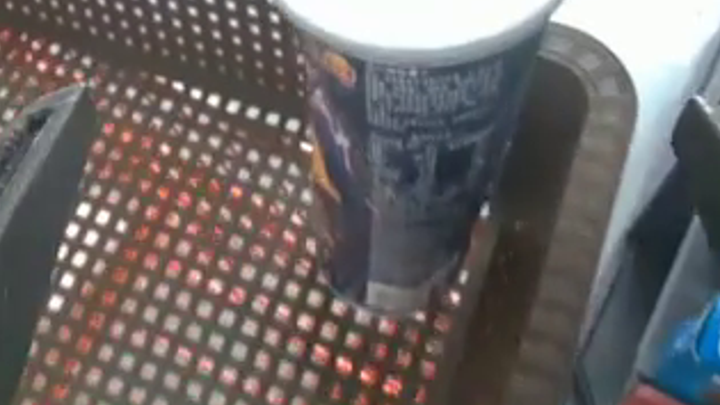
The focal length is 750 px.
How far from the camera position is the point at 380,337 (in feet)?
1.12

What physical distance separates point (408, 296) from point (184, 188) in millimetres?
131

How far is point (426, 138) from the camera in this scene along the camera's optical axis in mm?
205

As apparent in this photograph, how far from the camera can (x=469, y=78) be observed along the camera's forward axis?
18.5 centimetres

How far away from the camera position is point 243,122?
38.8cm

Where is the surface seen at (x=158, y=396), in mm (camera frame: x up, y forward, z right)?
(-85, 332, -88)

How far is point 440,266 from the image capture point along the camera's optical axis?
11.62 inches

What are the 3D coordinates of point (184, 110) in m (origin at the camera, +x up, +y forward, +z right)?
(0.048, 0.393, -0.093)

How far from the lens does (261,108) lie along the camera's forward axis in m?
0.39

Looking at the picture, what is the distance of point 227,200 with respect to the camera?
0.37m

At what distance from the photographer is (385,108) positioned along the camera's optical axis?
19.5 centimetres

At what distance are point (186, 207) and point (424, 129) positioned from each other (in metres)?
0.20

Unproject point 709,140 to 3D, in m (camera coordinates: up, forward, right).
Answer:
(0.010, 0.122, 0.055)

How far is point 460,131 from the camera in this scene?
205mm
